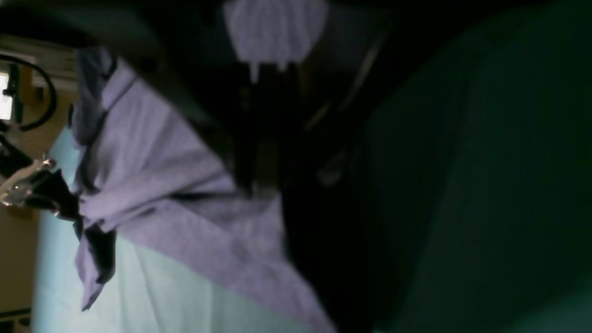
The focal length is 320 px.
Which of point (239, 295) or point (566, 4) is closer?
point (566, 4)

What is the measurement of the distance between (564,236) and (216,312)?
194mm

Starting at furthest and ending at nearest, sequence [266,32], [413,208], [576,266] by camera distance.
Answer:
[266,32], [413,208], [576,266]

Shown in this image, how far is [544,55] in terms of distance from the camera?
10.1 centimetres

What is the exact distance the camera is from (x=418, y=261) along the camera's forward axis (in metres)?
0.125

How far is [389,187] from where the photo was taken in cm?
13.4

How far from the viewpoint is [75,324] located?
528 millimetres

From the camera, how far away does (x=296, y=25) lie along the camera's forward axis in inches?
7.12

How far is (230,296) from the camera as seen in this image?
0.688 feet

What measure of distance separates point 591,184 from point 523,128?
0.022 metres

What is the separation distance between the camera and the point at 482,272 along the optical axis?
110 millimetres

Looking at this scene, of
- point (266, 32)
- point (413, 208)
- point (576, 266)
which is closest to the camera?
point (576, 266)

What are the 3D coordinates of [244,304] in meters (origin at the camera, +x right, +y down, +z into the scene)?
(-0.031, 0.082, 0.198)

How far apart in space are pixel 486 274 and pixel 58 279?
84.0 cm

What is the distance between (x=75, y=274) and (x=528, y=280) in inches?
26.26

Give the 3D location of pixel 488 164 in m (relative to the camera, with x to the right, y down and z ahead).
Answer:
(0.061, -0.001, 0.111)

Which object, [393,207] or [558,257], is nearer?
[558,257]

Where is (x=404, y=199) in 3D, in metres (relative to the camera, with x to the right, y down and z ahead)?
(0.042, 0.013, 0.129)

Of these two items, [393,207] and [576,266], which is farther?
[393,207]

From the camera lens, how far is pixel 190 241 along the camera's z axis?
0.823ft

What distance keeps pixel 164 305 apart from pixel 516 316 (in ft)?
0.870

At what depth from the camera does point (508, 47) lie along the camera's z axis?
0.355 feet
